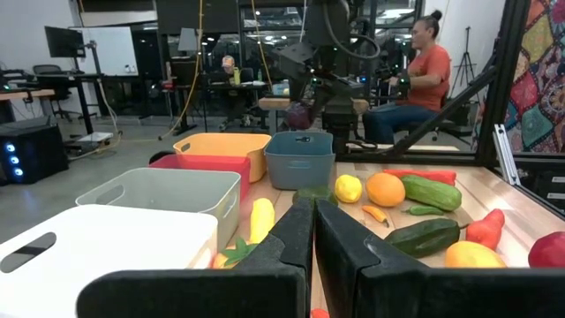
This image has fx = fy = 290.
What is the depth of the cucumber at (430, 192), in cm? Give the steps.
Real size ≈ 4.3 cm
Opposite edges: (427, 203), (434, 181)
Size in the image = √((434 - 427)² + (203 - 181)²) = 23 px
Depth = focal length × real size / size in the image = 290 × 4.3 / 23 = 54.2 cm
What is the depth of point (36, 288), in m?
0.304
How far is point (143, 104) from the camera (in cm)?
472.6
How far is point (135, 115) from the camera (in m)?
4.870
